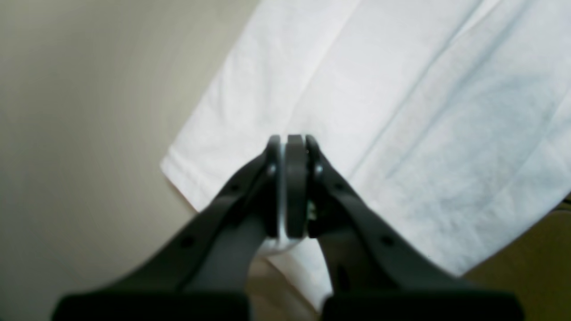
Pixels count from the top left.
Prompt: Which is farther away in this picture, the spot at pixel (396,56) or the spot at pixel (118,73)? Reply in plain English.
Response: Of the spot at pixel (396,56) and the spot at pixel (118,73), the more remote from the camera is the spot at pixel (118,73).

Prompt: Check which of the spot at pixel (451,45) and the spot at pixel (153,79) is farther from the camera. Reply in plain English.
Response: In terms of distance to the camera, between the spot at pixel (451,45) and the spot at pixel (153,79) the larger belongs to the spot at pixel (153,79).

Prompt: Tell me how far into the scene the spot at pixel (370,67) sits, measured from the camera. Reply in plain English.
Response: From the viewpoint of this photo, the spot at pixel (370,67) is 16.7 centimeters away.

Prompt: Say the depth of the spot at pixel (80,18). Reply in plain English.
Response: Along the camera's viewing axis, the spot at pixel (80,18) is 18.6 centimeters out.

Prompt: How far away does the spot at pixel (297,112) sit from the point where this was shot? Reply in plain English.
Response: The distance from the camera to the spot at pixel (297,112) is 18.1 centimeters.

